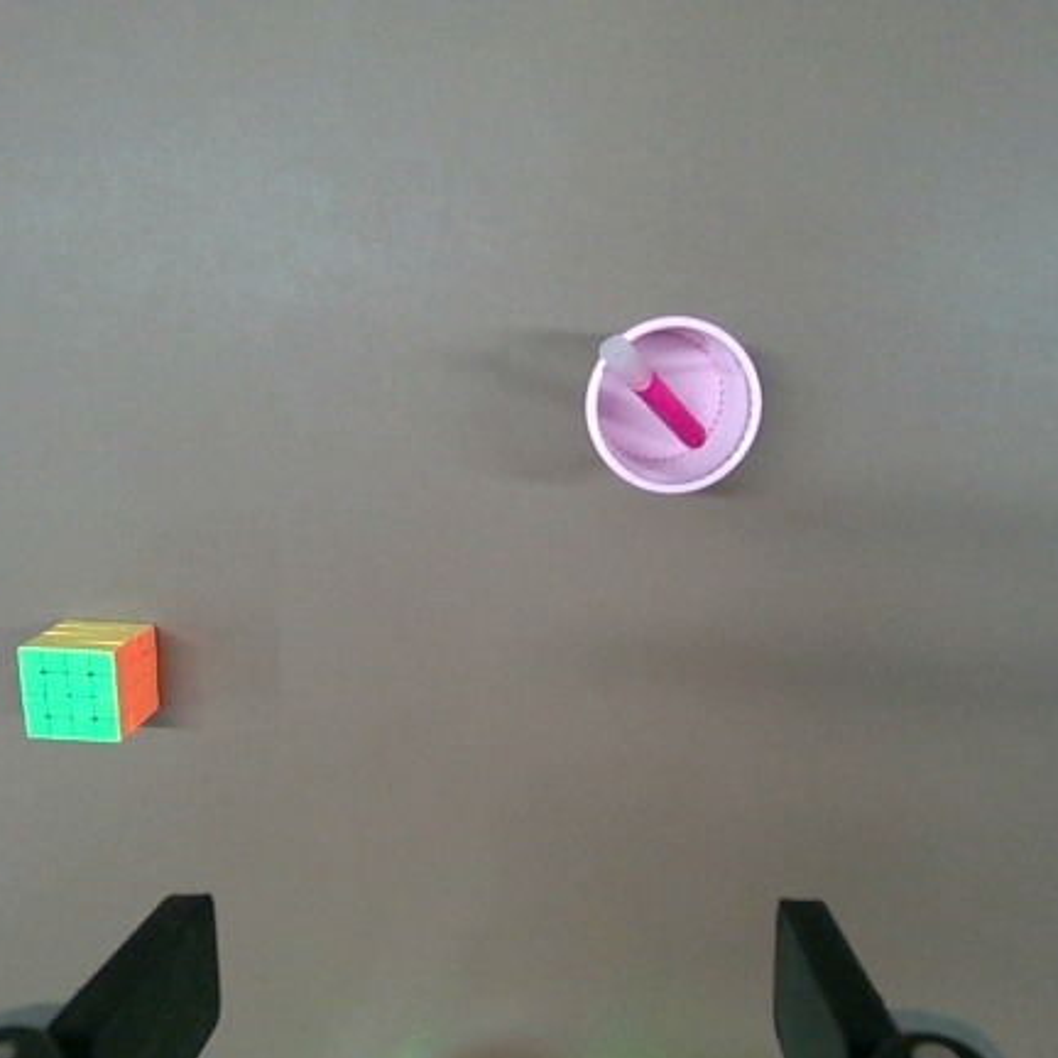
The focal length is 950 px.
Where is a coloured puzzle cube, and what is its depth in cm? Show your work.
Position in the image: (89, 674)
Endpoints: (88, 620), (88, 740)
Size in pixels = 740 − 620 = 120 px
Real size ≈ 7.8 cm
Depth = focal length × real size / size in pixels = 950 × 7.8 / 120 = 61.8 cm
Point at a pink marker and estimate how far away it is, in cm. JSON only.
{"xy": [623, 356], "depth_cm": 46.9}
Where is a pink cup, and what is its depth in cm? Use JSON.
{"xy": [704, 373], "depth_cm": 57.0}
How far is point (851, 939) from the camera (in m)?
0.674
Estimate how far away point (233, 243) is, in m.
0.561
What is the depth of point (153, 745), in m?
0.643
